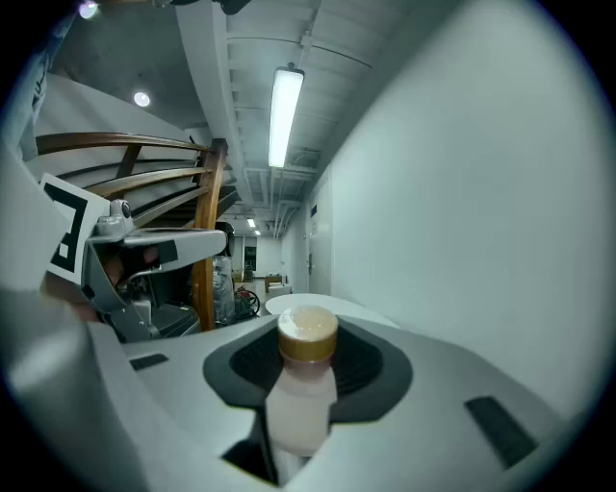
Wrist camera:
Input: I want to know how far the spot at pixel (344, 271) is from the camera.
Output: Roughly 93.6 cm
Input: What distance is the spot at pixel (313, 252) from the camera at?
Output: Roughly 155.2 cm
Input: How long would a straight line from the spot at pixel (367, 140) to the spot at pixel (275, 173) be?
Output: Roughly 102.9 cm
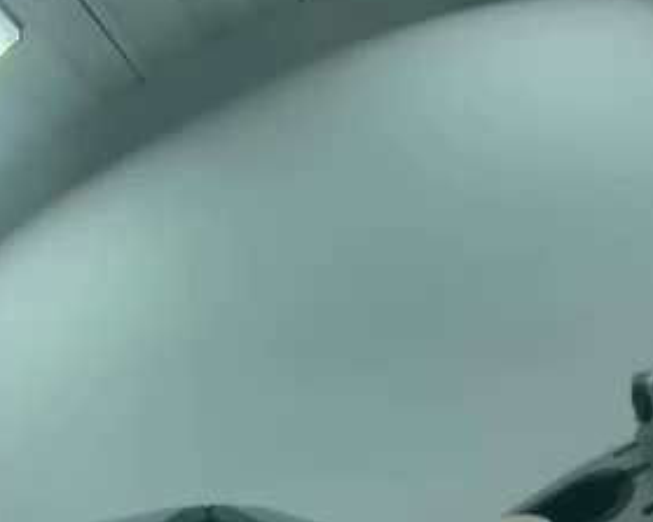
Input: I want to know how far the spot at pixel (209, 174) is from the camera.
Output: Roughly 77.1 cm
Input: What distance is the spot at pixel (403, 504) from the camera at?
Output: Roughly 50.5 cm
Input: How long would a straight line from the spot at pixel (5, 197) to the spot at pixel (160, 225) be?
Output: Roughly 65.4 cm
